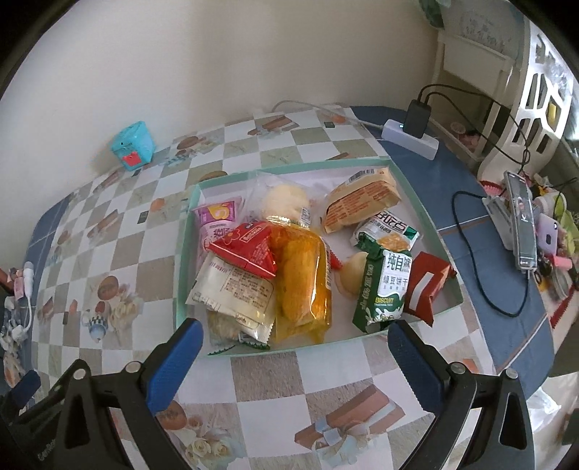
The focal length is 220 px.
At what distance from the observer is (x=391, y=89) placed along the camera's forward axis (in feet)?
1.36

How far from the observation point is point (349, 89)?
0.41 metres

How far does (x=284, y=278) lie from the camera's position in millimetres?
182

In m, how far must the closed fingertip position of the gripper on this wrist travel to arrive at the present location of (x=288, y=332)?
0.06

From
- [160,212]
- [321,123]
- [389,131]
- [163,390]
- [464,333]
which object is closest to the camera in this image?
[163,390]

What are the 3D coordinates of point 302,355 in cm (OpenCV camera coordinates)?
(0.9, 9.6, 19.8)

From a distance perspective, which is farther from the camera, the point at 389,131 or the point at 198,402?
the point at 389,131

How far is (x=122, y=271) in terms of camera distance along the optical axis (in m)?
0.26

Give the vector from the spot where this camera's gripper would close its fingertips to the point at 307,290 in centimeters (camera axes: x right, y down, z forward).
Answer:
(0.9, -0.8, 4.5)

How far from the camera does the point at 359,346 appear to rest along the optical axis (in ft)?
0.65

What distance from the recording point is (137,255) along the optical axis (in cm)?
26.7

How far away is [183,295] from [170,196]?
197mm

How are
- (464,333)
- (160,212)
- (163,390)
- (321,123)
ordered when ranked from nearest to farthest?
(163,390)
(464,333)
(160,212)
(321,123)

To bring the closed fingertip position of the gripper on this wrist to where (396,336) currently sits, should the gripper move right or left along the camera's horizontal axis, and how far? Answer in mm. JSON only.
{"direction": "right", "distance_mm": 48}

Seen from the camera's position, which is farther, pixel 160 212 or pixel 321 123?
pixel 321 123

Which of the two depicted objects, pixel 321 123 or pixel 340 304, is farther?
pixel 321 123

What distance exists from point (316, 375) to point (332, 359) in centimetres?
2.2

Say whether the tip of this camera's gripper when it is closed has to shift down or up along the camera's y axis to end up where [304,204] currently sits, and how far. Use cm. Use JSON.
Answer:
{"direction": "up", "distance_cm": 9.1}

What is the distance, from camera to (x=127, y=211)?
315mm

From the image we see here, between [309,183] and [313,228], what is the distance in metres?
0.09

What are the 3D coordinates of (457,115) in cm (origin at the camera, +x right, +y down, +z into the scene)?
(49.5, -42.4, 43.4)

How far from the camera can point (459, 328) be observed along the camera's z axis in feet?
0.63

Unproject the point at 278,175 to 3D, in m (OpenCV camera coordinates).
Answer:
(-0.022, -0.111, 0.296)

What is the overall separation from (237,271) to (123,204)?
0.33m

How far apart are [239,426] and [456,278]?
26.7 centimetres

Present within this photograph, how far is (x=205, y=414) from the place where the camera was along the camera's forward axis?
16.7cm

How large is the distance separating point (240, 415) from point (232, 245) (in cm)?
16.5
